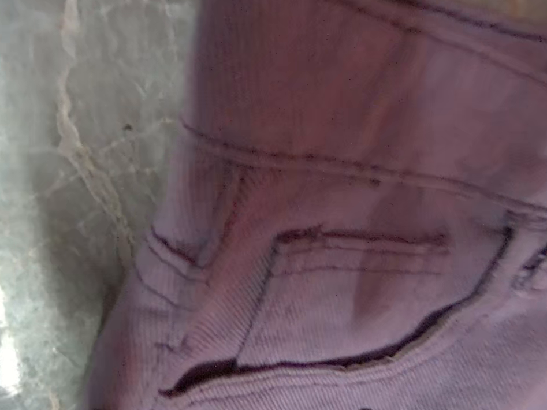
**What depth does the camera see the spot at pixel (x=55, y=370) at?
Options: 10.0 centimetres | 19.2 centimetres | 5.2 centimetres | 2.7 centimetres**
10.0 centimetres

**is the spot at pixel (x=449, y=172) further away than 6 centimetres from cam
Options: No | Yes**
Yes

**Calculate the distance from the spot at pixel (x=94, y=256) to the spot at pixel (x=517, y=306).
Options: 26.2 centimetres | 13.1 centimetres**
13.1 centimetres

**Let me know the depth of the spot at pixel (x=456, y=224).
Options: 7.7 centimetres | 11.9 centimetres**
11.9 centimetres

**How far into the scene is the spot at pixel (x=112, y=200), counting from the camera?
Options: 5.3 centimetres | 8.8 centimetres**
8.8 centimetres

